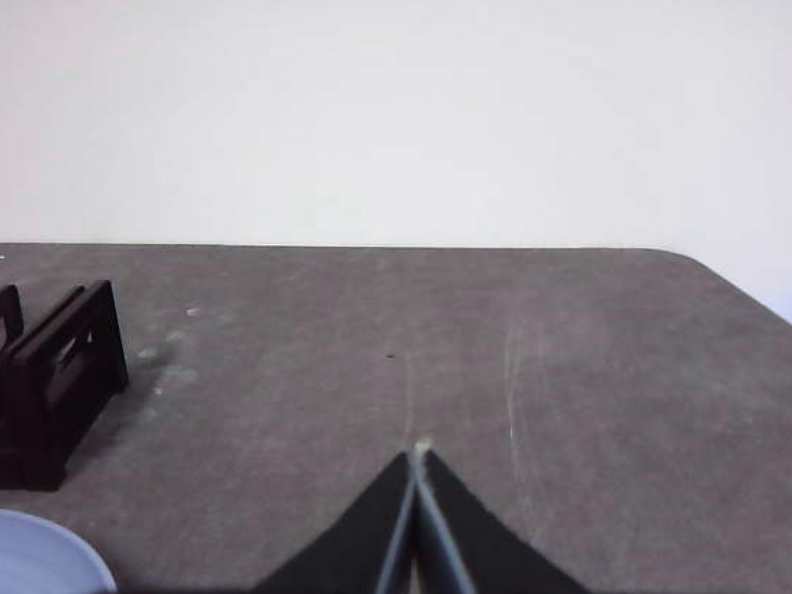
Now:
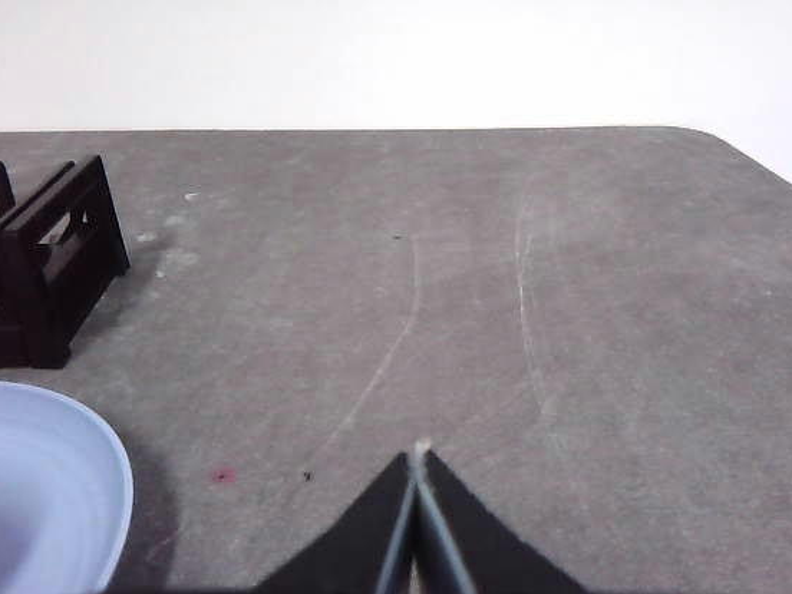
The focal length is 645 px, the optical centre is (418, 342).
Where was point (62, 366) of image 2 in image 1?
[56, 488]
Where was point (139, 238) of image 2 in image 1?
[140, 354]
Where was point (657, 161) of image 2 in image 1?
[639, 283]
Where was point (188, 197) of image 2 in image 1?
[190, 312]
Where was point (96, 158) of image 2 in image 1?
[106, 283]
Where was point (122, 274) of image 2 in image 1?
[121, 391]
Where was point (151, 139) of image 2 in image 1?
[157, 254]
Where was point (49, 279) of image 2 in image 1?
[51, 401]
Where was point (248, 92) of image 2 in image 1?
[253, 212]
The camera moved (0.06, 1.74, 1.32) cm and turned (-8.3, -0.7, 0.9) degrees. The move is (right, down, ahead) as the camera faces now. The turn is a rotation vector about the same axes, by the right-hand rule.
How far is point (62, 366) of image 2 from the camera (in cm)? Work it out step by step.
Match in image 1: (56, 488)
Lens distortion: small
Without the rotation = (56, 488) rotated by (8.3, 0.7, -0.9) degrees = (76, 397)
Shift in y = 397 - 366 = 31 px
Pixels from centre = 397 - 342 = 55 px
Depth = (focal length · move down - pixels from centre · move ahead) / shift = (645 · 1.74 - 55 · 1.32) / 31 = (1122.3 - 72.6) / 31 = 1049.7 / 31 = 33.9 cm
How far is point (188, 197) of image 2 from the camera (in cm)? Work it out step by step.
Match in image 1: (190, 312)
Lens distortion: small
Without the rotation = (190, 312) rotated by (8.3, 0.7, -0.9) degrees = (194, 221)
Shift in y = 221 - 197 = 24 px
Pixels from centre = 221 - 342 = -121 px
Depth = (focal length · move down - pixels from centre · move ahead) / shift = (645 · 1.74 - (-121) · 1.32) / 24 = (1122.3 - (-159.72)) / 24 = 1282.02 / 24 = 53.4 cm
